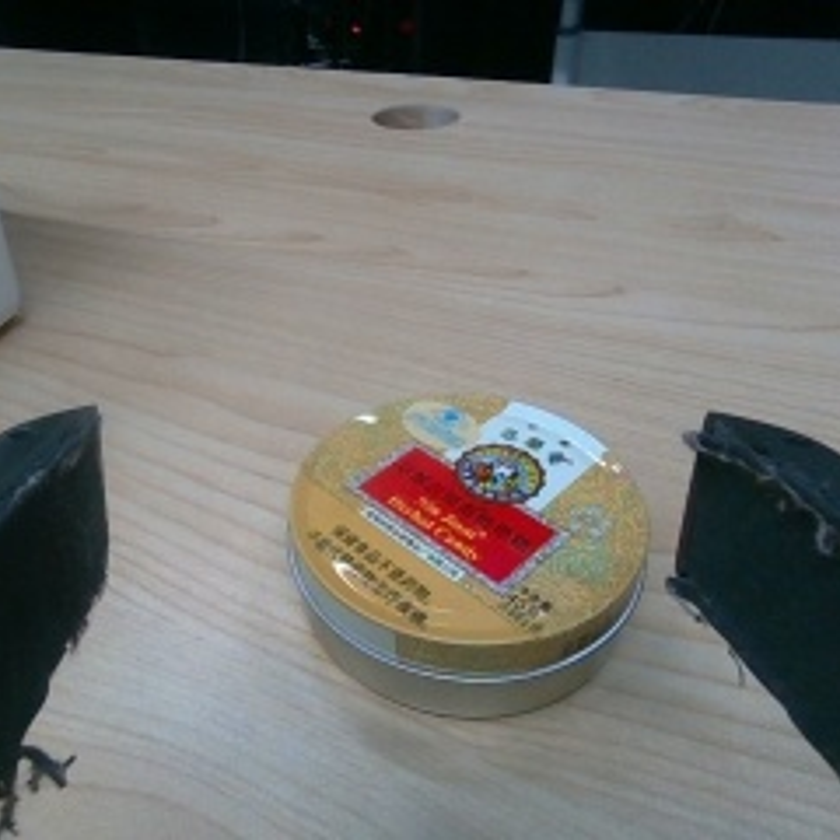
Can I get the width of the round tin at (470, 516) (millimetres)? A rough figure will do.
Roughly 66 millimetres.
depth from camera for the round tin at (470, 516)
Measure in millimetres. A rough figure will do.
Roughly 150 millimetres.
